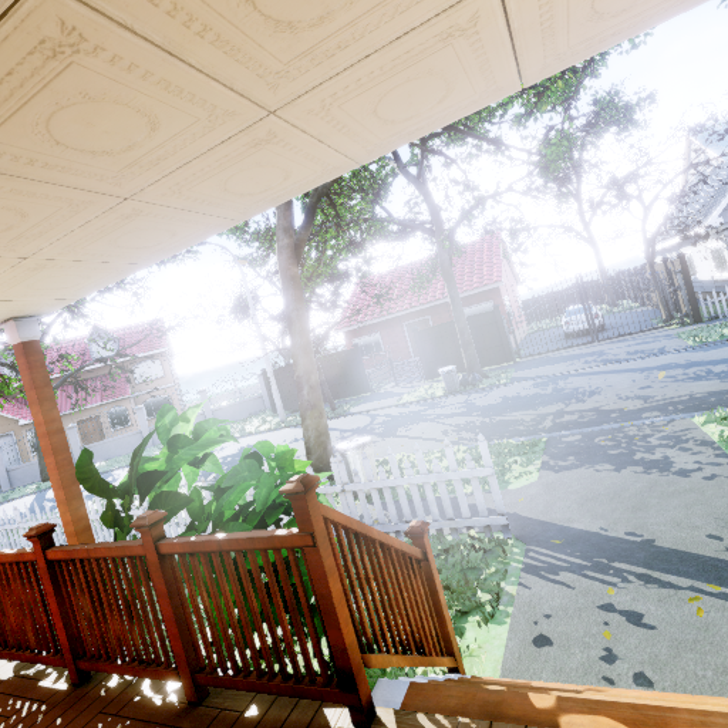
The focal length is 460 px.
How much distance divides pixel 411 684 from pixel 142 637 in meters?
1.60

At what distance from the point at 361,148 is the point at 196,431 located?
3237 millimetres

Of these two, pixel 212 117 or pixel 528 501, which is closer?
pixel 212 117

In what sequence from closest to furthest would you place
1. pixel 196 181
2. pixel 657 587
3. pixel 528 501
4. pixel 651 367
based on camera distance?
1. pixel 196 181
2. pixel 657 587
3. pixel 528 501
4. pixel 651 367

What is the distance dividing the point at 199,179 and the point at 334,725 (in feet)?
9.28

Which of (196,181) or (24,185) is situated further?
(196,181)

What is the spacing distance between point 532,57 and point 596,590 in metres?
3.97

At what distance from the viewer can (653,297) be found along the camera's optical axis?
82.2 ft

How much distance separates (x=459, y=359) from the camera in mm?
20859

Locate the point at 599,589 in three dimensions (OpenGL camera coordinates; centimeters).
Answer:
(197, -189, -395)

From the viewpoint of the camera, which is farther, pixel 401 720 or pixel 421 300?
pixel 421 300

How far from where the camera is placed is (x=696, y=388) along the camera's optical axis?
955 cm

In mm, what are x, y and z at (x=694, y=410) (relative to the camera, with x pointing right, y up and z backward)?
(5904, -813, -8377)

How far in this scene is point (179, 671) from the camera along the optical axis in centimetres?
259

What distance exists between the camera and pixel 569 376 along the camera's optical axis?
14.5 meters

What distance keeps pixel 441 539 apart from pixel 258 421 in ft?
66.3

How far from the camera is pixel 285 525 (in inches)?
174

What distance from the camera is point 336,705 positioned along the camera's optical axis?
7.59 feet

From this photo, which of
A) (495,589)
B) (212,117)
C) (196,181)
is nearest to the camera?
(212,117)

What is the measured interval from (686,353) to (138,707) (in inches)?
591

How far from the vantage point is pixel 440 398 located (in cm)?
1692

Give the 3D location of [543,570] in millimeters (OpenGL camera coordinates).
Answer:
(1698, -1955, -4440)

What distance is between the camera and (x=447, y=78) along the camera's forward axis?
2.13m
